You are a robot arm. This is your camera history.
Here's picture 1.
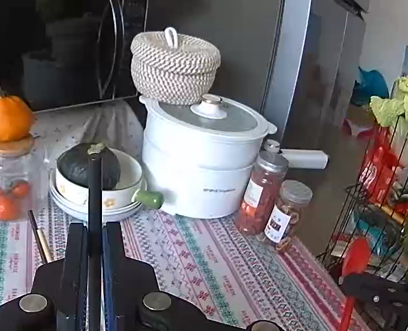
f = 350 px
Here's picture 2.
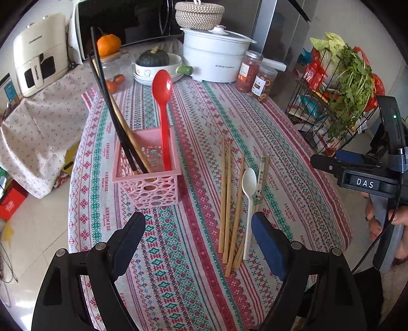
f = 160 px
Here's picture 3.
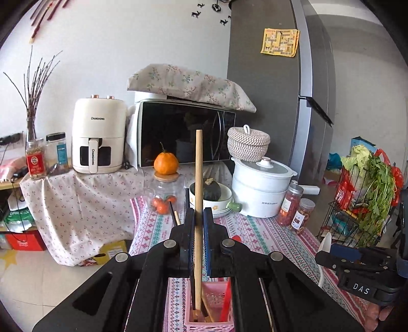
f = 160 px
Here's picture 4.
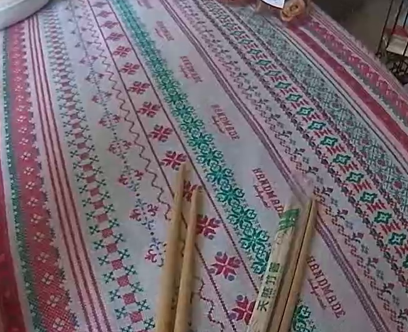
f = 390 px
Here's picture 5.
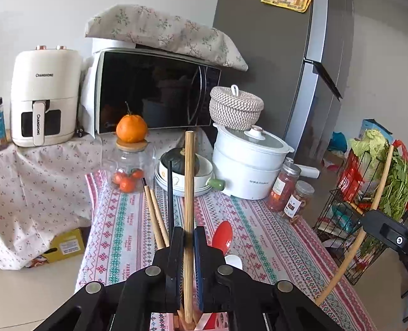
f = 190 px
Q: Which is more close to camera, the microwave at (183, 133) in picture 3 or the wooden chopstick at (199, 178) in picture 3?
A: The wooden chopstick.
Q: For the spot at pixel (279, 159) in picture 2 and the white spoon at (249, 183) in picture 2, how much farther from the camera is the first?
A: About 49 millimetres.
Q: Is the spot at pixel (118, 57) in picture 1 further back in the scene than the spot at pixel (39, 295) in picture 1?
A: Yes.
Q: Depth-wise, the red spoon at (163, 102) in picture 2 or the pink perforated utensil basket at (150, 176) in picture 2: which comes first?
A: The pink perforated utensil basket.
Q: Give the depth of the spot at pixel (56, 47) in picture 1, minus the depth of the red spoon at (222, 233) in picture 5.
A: 387 millimetres.
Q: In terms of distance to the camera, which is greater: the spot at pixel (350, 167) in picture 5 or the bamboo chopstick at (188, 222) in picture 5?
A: The spot at pixel (350, 167) in picture 5.
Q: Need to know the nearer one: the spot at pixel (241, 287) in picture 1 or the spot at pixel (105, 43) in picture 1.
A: The spot at pixel (241, 287) in picture 1.
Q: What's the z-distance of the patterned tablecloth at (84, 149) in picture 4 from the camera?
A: About 271 millimetres.
